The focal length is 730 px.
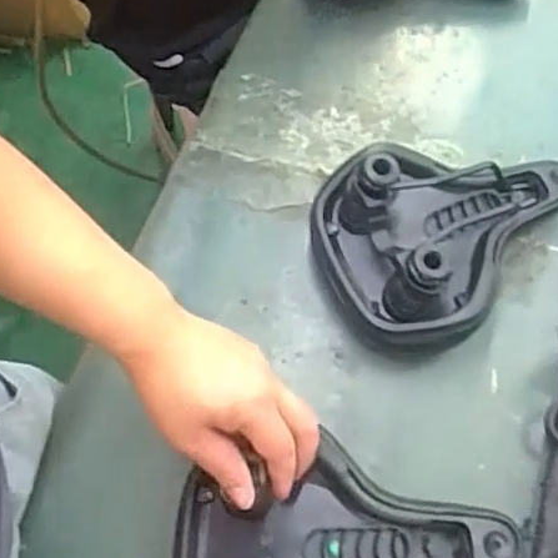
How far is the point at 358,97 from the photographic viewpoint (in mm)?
766

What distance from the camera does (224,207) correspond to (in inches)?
28.61

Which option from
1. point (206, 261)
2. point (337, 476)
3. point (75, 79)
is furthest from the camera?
point (75, 79)

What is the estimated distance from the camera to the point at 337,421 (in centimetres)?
64.1

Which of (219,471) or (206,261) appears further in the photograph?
(206,261)

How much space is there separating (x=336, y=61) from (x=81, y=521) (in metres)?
0.505

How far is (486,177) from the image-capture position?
64.3 cm

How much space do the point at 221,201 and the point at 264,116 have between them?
0.106 metres

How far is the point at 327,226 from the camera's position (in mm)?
658

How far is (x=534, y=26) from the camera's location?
2.561ft

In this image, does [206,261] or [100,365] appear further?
[206,261]

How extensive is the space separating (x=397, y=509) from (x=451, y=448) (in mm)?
88

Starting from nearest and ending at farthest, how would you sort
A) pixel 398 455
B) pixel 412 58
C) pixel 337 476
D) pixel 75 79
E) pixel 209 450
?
pixel 209 450 → pixel 337 476 → pixel 398 455 → pixel 412 58 → pixel 75 79

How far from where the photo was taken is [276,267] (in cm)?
68.8

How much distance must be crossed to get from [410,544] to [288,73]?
485 millimetres

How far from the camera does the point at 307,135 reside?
2.463 feet

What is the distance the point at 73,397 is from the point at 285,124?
0.337 meters

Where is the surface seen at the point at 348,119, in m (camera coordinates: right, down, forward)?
(0.073, -0.168, 0.751)

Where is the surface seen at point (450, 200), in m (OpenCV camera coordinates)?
(0.155, -0.071, 0.647)

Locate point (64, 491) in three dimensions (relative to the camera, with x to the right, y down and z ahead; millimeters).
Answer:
(-167, 165, 613)

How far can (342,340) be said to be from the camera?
66.0cm

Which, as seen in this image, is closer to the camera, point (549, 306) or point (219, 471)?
point (219, 471)

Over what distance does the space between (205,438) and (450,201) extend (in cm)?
30.7
